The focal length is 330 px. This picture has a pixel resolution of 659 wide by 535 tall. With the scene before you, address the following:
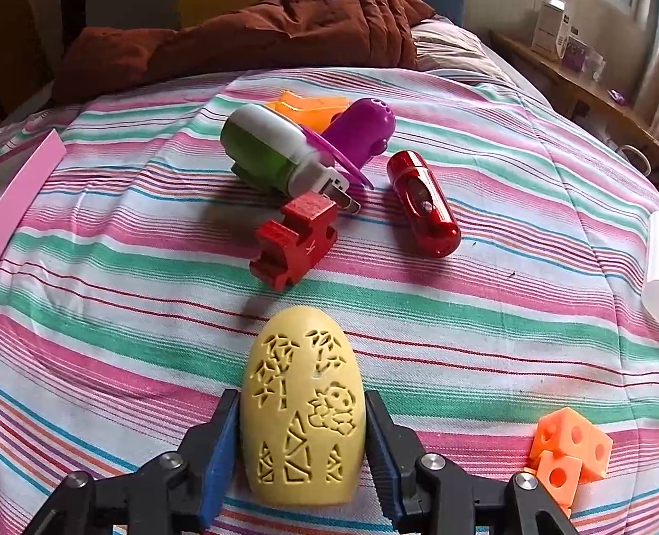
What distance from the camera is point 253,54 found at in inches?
12.13

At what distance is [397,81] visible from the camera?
0.306 m

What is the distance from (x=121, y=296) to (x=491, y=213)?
0.226 meters

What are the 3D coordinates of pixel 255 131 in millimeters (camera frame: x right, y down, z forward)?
(-37, -72, 156)

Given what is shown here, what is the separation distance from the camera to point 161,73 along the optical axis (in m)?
0.305

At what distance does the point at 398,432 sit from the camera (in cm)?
8.9

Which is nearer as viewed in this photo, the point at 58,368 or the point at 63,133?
the point at 58,368

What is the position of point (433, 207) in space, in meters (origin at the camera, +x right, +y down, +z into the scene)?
(0.054, -0.032, 0.161)

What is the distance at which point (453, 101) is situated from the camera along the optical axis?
0.974ft

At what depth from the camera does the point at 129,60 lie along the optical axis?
0.940 ft

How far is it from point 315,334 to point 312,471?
0.046 metres

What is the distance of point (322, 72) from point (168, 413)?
0.326 metres

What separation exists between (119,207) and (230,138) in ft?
0.269

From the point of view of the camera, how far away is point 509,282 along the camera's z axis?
16.2 centimetres

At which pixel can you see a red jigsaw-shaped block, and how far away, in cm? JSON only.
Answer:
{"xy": [296, 243], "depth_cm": 13.6}

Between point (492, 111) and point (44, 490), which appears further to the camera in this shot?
point (492, 111)

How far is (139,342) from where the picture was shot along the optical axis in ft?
0.413

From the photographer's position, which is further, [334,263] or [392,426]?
[334,263]

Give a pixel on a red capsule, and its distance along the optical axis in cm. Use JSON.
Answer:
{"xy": [425, 212], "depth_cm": 16.2}

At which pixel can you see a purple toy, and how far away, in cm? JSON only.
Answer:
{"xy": [362, 130], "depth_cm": 16.6}
